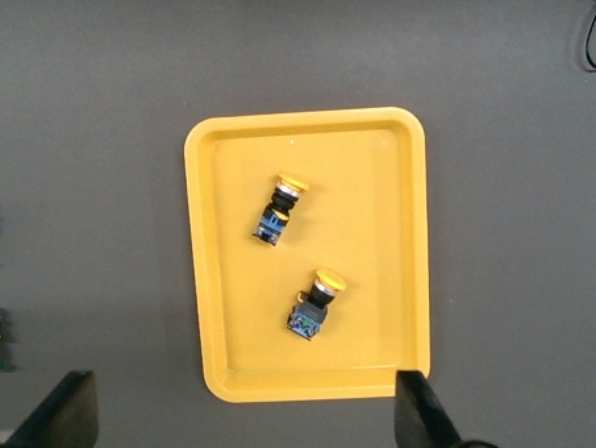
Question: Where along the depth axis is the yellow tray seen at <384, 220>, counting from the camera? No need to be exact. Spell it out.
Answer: Sixty centimetres.

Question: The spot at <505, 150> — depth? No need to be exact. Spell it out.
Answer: Fifty-nine centimetres.

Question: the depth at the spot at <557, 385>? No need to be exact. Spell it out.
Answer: Sixty-four centimetres.

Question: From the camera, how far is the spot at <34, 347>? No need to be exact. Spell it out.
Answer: Sixty-three centimetres.

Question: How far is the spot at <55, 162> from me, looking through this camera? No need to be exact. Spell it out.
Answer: Fifty-nine centimetres.

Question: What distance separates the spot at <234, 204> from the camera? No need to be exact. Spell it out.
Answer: Sixty centimetres.

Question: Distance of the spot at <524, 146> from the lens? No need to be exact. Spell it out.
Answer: Fifty-nine centimetres.

